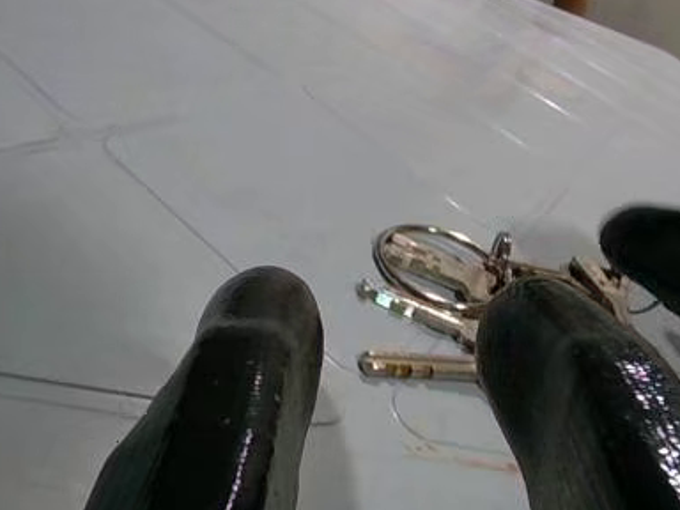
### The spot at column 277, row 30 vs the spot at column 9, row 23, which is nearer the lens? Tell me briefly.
the spot at column 9, row 23

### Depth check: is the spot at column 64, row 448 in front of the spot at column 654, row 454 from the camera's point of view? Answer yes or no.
No.

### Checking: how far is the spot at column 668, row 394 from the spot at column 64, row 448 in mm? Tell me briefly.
Approximately 90 mm.

